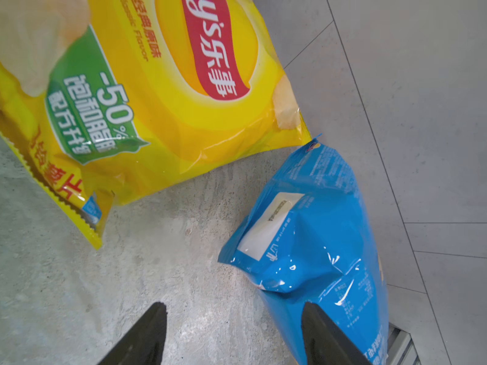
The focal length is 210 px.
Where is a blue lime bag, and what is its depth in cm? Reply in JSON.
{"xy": [302, 248], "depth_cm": 13.7}
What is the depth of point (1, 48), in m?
0.092
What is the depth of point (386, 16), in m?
0.191
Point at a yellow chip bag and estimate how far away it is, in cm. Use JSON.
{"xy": [131, 93], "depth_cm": 10.6}
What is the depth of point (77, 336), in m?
0.140
